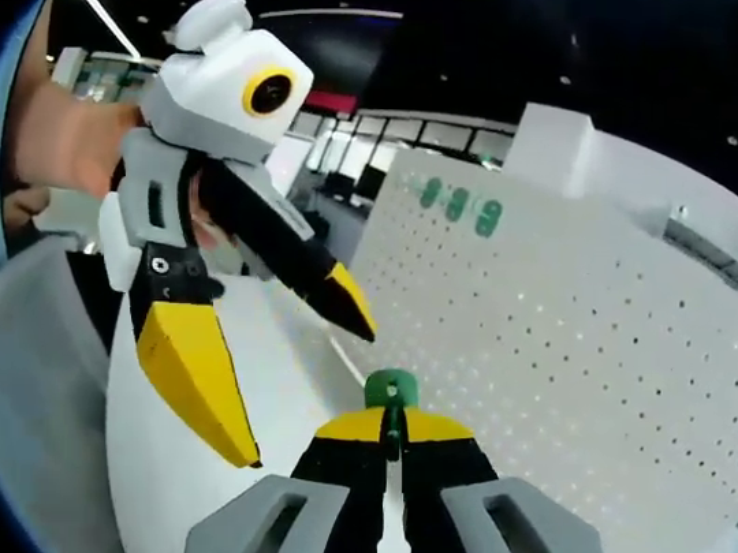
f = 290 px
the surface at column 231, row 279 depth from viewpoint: 59.4 centimeters
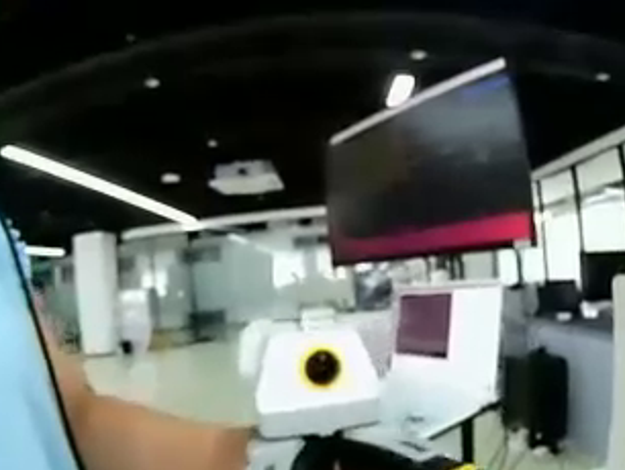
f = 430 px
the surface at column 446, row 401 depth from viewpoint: 80.5 centimeters
